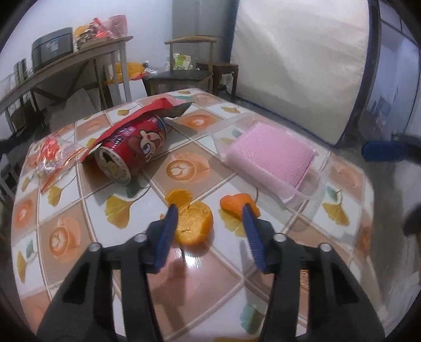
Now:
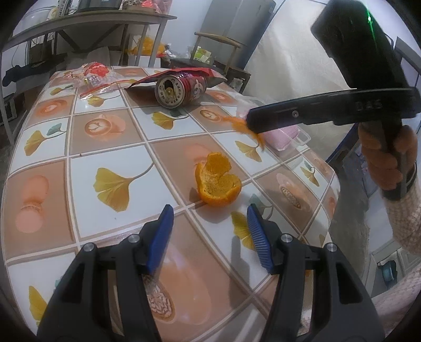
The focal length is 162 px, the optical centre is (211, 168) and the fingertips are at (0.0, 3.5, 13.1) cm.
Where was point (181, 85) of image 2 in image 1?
[118, 157]
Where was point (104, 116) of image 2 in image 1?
[62, 222]
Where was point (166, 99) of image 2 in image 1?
[115, 174]
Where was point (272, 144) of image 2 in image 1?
[275, 192]
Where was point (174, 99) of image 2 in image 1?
[123, 173]
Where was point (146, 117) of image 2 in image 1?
[98, 212]
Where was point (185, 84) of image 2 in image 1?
[123, 153]
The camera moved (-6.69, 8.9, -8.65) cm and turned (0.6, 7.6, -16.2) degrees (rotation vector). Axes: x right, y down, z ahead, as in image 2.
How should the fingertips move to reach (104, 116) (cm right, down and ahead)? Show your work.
Same point in image 1: (62, 222)
Lens distortion: too large to triangulate
Depth: about 19.1 cm
Right of the camera: about -15.6 cm
Down from the camera: about -7.5 cm
Offset = (right, down, depth) - fingertips = (-15.6, -7.5, 19.1) - (0.0, 3.5, 13.1) = (-15.6, -11.0, 6.0) cm
Between the fingers? no
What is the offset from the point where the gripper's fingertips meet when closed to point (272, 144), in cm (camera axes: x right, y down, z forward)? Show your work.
Same point in image 1: (275, 192)
Lens distortion: small
Without the rotation = (275, 192) rotated by (-0.6, -7.6, 16.2) degrees = (243, 206)
Disparity in y = 206 - 144 = 62 px
Pixels from centre = 206 - 168 = 38 px
Depth = (focal length * move down - pixels from centre * move ahead) / disparity = (162 * 8.9 - 38 * (-8.65)) / 62 = (1441.8 - (-328.7)) / 62 = 1770.5 / 62 = 28.6 cm
Right of the camera: about 11.5 cm
Down from the camera: about -4.5 cm
Offset = (right, down, depth) - fingertips = (11.5, -4.5, 28.6) - (0.0, 3.5, 13.1) = (11.5, -8.0, 15.5) cm
Between the fingers? no
